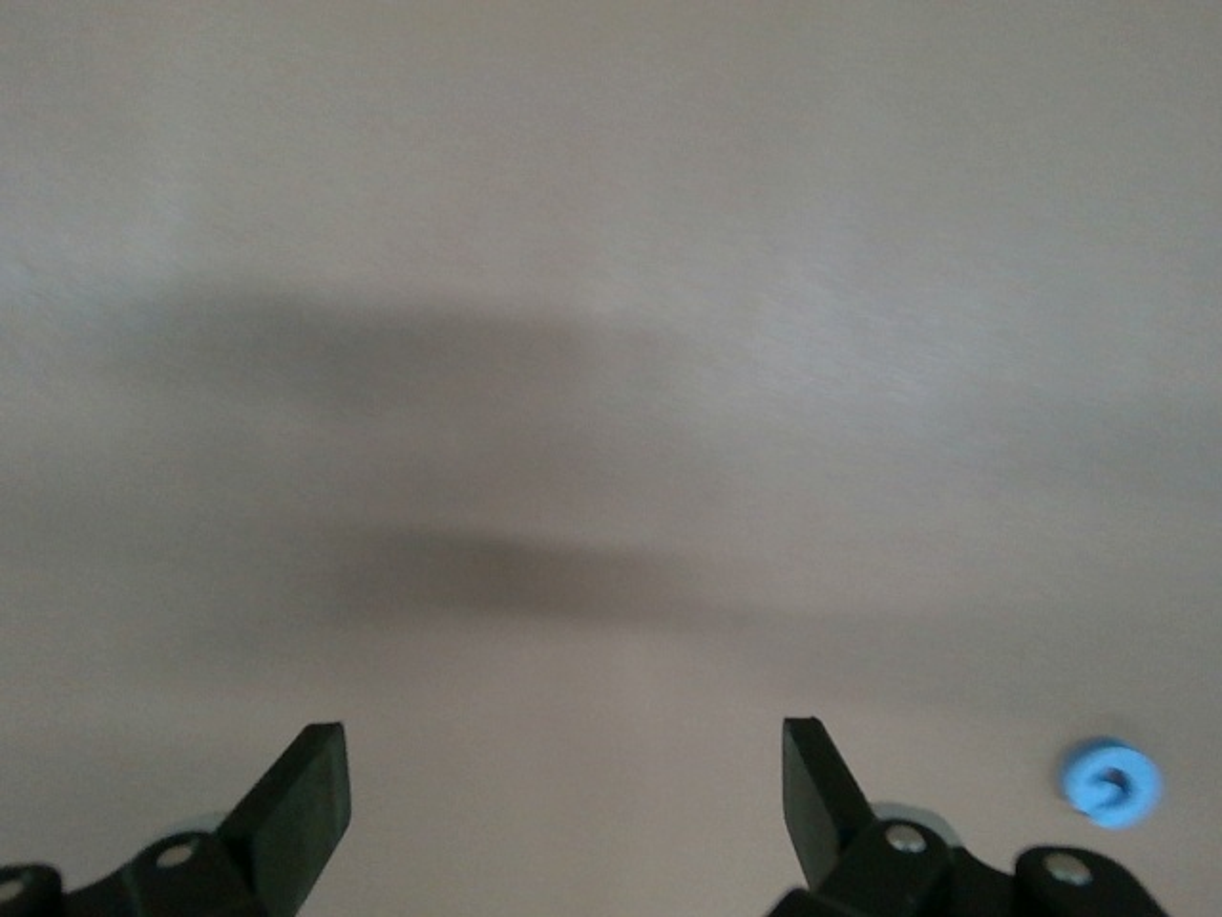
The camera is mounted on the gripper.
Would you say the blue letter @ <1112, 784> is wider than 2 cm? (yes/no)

Yes.

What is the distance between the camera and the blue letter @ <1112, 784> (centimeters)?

Somewhere near 27.8 cm.

